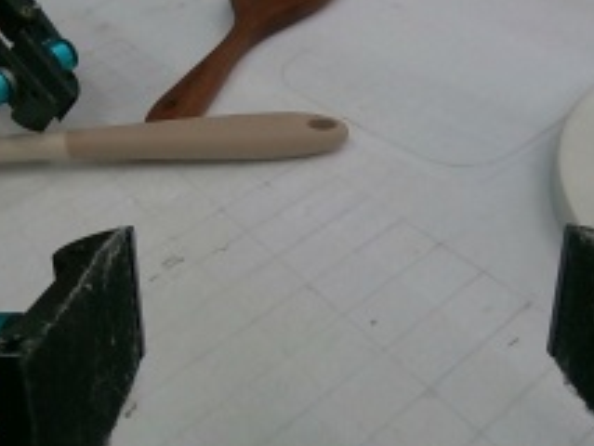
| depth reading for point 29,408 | 6 centimeters |
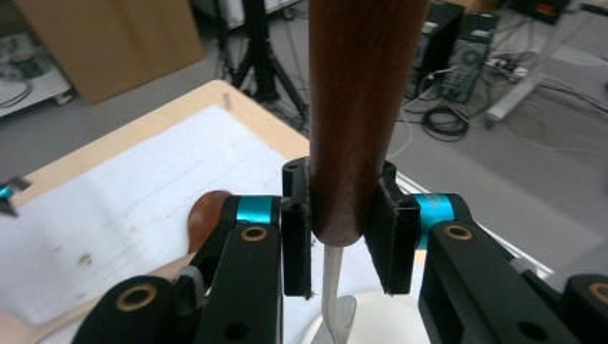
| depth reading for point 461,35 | 141 centimeters |
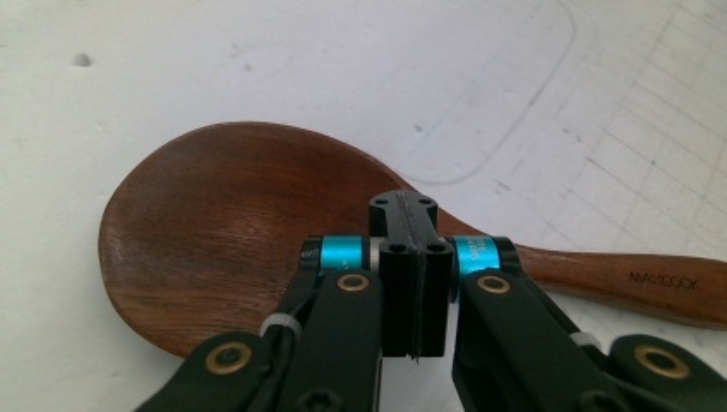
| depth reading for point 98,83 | 13 centimeters |
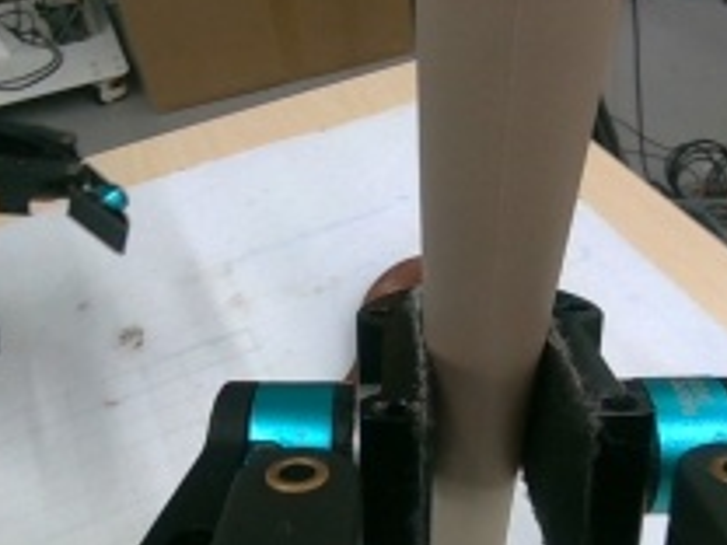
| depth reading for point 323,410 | 8 centimeters |
